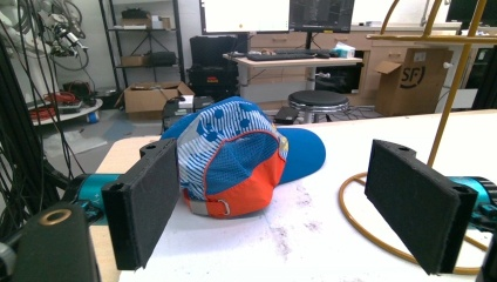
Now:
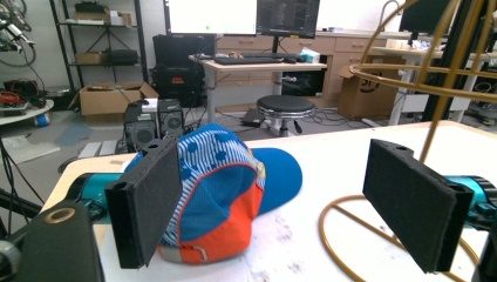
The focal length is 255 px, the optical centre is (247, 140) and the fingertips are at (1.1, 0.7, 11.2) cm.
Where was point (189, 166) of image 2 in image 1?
[216, 130]
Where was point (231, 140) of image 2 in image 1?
[255, 110]
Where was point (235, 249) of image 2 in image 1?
[255, 206]
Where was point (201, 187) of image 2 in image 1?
[226, 149]
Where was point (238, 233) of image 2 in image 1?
[259, 191]
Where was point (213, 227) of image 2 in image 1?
[237, 183]
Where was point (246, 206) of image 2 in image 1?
[268, 173]
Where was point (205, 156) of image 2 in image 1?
[230, 123]
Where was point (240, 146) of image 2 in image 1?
[264, 117]
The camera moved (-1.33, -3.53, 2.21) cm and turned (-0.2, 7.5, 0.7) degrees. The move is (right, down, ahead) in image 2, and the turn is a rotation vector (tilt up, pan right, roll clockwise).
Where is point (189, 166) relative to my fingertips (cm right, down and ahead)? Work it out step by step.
Match in image 1: (216, 130)
Lens distortion: small
With the camera's turn undone = (216, 130) rotated by (0.2, -7.5, -0.7) degrees = (181, 129)
Disparity in y = 129 - 166 = -37 px
Pixels from centre = 129 - 140 = -11 px
Depth = (focal length * move down - pixels from centre * move ahead) / disparity = (255 * (-3.53) - (-11) * 2.21) / (-37) = (-900.15 - (-24.31)) / (-37) = -875.84 / (-37) = 23.7 cm
Right of the camera = (x - centre x) * depth / focal length = (189 - 247) * 23.7 / 255 = -5.4 cm
Down from the camera = (y - centre y) * depth / focal length = (166 - 140) * 23.7 / 255 = 2.4 cm
From the fingertips = (right, down, depth) - fingertips = (-5.4, 2.4, 23.7) - (1.1, 0.7, 11.2) = (-6.5, 1.7, 12.5) cm
Between the fingers? no
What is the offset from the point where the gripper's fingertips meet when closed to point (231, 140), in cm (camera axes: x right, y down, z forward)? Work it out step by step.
Match in image 1: (255, 110)
Lens distortion: small
With the camera's turn undone = (255, 110) rotated by (0.2, -7.5, -0.7) degrees = (221, 109)
Disparity in y = 109 - 140 = -31 px
Pixels from centre = 109 - 140 = -31 px
Depth = (focal length * move down - pixels from centre * move ahead) / disparity = (255 * (-3.53) - (-31) * 2.21) / (-31) = (-900.15 - (-68.51)) / (-31) = -831.64 / (-31) = 26.8 cm
Right of the camera = (x - centre x) * depth / focal length = (231 - 247) * 26.8 / 255 = -1.7 cm
Down from the camera = (y - centre y) * depth / focal length = (140 - 140) * 26.8 / 255 = 0.0 cm
From the fingertips = (right, down, depth) - fingertips = (-1.7, 0.0, 26.8) - (1.1, 0.7, 11.2) = (-2.8, -0.7, 15.6) cm
Between the fingers? no
